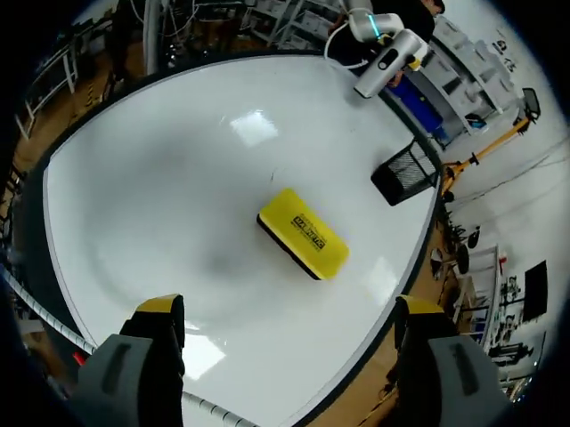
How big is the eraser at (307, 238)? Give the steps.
Actual size ~ 11.0 cm
Endpoints: (270, 201), (339, 270)
Apparent size = sqrt((339 - 270)**2 + (270 - 201)**2) = 98 px
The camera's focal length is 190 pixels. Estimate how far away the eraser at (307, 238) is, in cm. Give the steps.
Distance = focal length * actual size / apparent size = 190 * 11.0 / 98 = 21.3 cm
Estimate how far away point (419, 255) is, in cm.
30.3
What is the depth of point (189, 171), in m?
0.204
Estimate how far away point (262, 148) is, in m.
0.251
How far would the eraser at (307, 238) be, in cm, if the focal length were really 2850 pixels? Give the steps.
Distance = focal length * actual size / apparent size = 2850 * 11.0 / 98 = 319.9 cm
